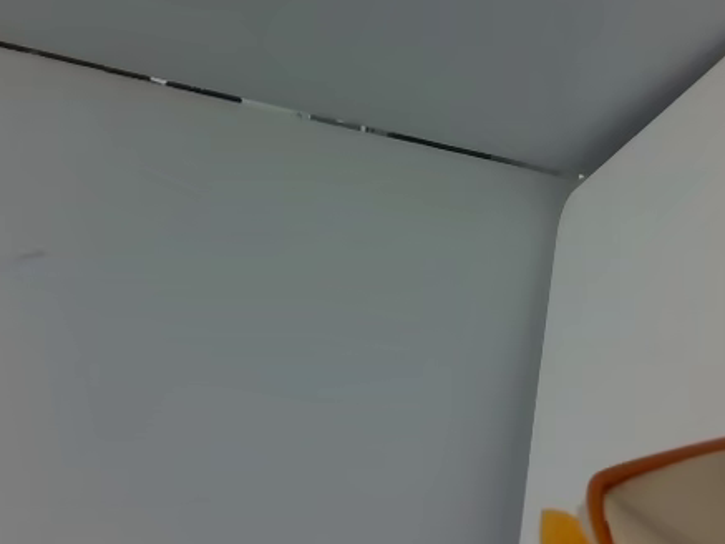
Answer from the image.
real distance the surface at [357, 168] to the surface at [42, 150] (cm): 27.6
true distance the surface at [342, 93] to the surface at [646, 451] (cm): 38.0
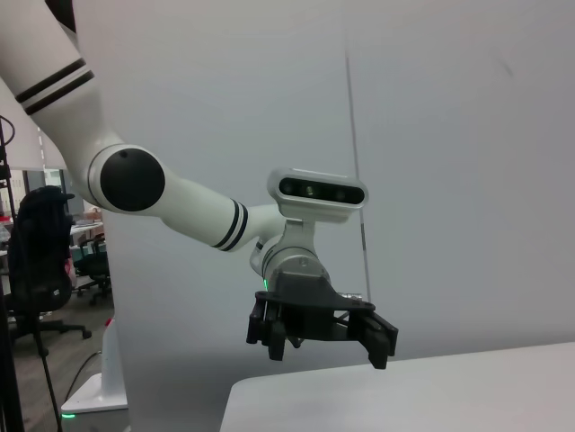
real distance the surface at [174, 347] to the surface at [386, 412] (cm): 39.4
true distance the surface at [160, 178] to the surface at [202, 331] (cm): 46.1
